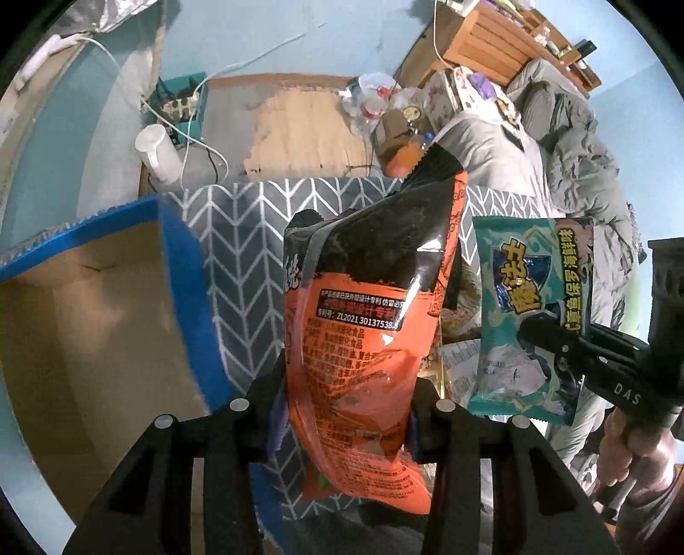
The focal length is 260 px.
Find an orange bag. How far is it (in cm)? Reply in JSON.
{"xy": [367, 276], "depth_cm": 7.2}
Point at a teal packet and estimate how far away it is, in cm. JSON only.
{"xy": [535, 264], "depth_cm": 13.6}
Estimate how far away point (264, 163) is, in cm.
94.8
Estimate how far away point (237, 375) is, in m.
0.224
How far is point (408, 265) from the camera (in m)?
0.069
